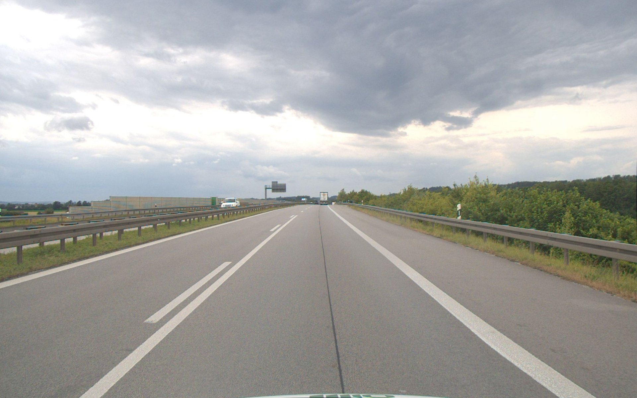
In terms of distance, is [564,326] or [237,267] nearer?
[564,326]

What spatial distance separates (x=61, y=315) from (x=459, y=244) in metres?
13.8

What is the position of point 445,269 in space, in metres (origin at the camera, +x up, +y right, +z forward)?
(-1.54, 2.68, 11.74)

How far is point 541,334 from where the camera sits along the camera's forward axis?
6.18 m

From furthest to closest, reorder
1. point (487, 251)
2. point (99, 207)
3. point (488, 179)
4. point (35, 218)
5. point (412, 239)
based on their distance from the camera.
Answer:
point (99, 207) > point (35, 218) > point (488, 179) > point (412, 239) > point (487, 251)

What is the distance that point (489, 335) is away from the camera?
6.11 metres

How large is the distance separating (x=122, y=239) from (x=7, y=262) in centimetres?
568

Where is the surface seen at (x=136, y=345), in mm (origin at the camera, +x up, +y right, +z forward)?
(-1482, -1940, 5553)

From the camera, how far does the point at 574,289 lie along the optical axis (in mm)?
9156

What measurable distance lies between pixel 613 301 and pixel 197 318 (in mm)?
6147

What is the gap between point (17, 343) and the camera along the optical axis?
18.2 feet

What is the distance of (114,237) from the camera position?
750 inches

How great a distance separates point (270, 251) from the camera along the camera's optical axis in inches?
593

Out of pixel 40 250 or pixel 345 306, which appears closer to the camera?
pixel 345 306

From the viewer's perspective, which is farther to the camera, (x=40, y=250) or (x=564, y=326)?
(x=40, y=250)

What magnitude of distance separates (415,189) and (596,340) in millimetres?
52360

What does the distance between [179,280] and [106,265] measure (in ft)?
9.81

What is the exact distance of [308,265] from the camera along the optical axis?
1243 centimetres

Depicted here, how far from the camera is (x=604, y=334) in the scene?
6.18m

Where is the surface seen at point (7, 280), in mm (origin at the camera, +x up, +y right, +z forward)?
(-1459, -5710, 9657)

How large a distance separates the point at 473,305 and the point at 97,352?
5119 mm

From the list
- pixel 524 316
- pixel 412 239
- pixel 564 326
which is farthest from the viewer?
pixel 412 239

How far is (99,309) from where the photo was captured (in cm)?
719
